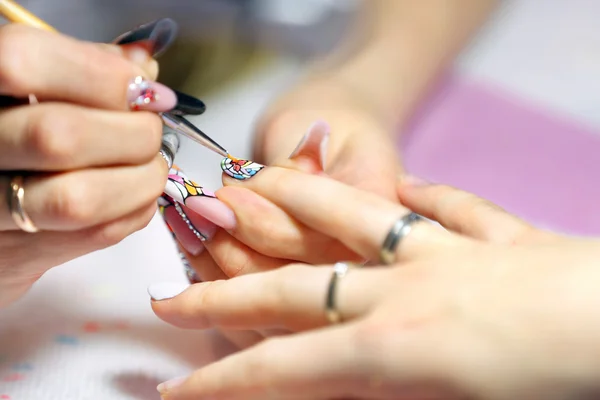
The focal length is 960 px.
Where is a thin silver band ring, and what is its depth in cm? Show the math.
Position in the image: (397, 237)
Edge pixels: (381, 262), (413, 212)
Span in pixels = √((413 - 381)² + (262 - 212)²) = 59 px
True span ≈ 1.9 cm
Depth = focal length × true span / span in pixels = 960 × 1.9 / 59 = 30.9 cm
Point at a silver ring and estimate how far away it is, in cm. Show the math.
Position in the image: (333, 292)
Edge pixels: (330, 323), (340, 262)
Span in pixels = √((340 - 330)² + (323 - 262)²) = 62 px
True span ≈ 1.9 cm
Depth = focal length × true span / span in pixels = 960 × 1.9 / 62 = 29.4 cm
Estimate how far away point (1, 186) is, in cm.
29.7
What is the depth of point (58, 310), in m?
0.39
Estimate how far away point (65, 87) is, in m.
0.29
